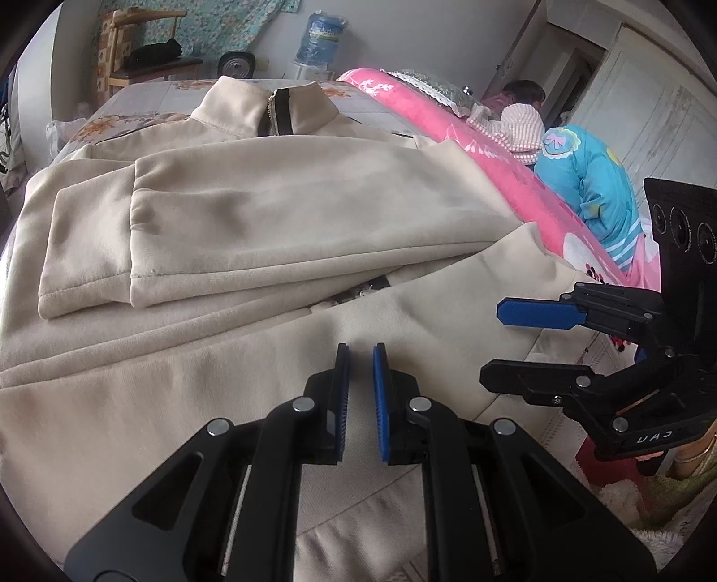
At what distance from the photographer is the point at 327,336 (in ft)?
0.42

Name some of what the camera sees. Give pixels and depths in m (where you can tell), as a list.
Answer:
- large beige zip-up jacket (291,201): 0.182 m
- rolled pink blanket (471,148)
- water bottle (321,40)

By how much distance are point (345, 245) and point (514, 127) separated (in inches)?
31.97

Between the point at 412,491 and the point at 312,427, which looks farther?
the point at 412,491

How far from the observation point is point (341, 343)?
0.400ft

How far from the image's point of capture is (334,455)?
2.67 inches

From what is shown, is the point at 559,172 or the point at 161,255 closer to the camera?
the point at 161,255

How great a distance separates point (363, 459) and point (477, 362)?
0.276 feet

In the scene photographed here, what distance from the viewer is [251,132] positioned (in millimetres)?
229

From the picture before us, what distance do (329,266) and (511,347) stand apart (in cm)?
12.8

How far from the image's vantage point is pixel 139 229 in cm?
11.0

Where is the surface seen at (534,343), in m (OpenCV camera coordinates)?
(0.128, 0.042, 0.169)

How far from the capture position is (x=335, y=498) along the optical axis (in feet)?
0.28

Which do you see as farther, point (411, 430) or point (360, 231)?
point (360, 231)

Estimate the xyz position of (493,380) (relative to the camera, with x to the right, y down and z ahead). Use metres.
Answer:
(0.064, 0.046, 0.115)

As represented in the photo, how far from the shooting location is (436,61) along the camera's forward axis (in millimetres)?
1770

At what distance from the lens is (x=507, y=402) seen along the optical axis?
0.430 feet

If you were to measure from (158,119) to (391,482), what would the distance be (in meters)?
0.43
